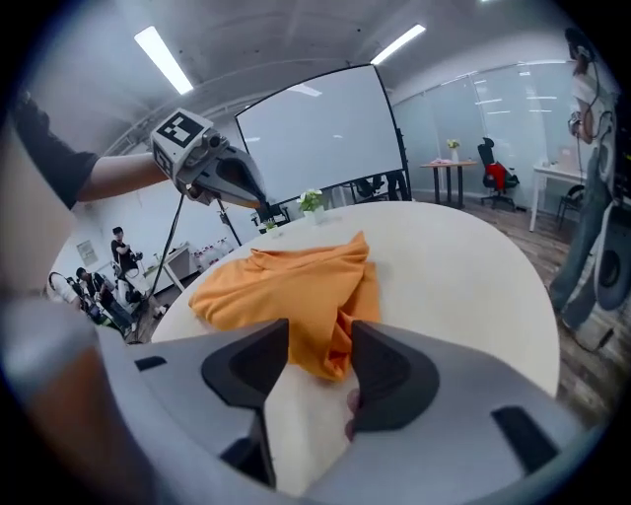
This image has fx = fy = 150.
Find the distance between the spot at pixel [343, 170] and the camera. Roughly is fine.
approximately 1.1 meters
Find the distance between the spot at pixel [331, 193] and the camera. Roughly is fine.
approximately 3.3 meters
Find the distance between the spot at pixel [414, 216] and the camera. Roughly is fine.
approximately 0.4 meters
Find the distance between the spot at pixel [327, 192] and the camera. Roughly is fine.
approximately 3.3 meters
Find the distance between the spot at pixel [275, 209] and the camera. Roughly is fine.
approximately 2.7 meters
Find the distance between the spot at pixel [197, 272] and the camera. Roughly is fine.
approximately 2.8 meters
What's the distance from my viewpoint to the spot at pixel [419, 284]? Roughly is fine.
approximately 0.2 meters
